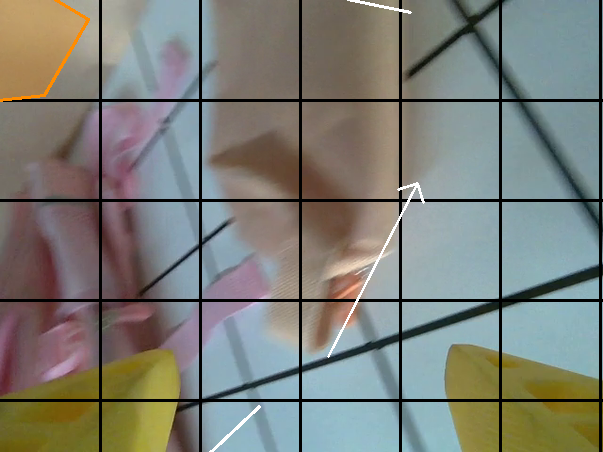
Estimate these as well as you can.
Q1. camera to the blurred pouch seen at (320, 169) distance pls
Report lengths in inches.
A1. 6.0

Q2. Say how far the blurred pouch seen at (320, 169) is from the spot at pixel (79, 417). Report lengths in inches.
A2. 4.5

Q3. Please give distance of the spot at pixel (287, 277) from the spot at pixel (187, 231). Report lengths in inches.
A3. 6.0

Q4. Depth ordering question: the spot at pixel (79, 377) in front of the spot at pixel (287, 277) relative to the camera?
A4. yes

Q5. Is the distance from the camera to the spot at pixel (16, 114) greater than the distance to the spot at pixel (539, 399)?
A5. yes

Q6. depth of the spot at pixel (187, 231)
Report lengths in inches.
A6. 10.8

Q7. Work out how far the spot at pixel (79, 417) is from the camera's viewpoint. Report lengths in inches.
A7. 2.4

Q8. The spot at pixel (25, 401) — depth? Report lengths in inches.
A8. 2.6

